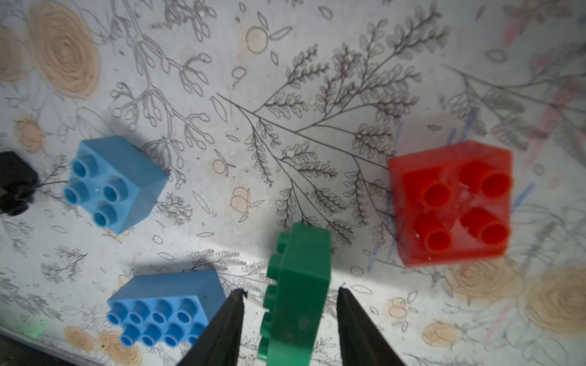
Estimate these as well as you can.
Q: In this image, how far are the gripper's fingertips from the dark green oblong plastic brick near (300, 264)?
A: 2.9 cm
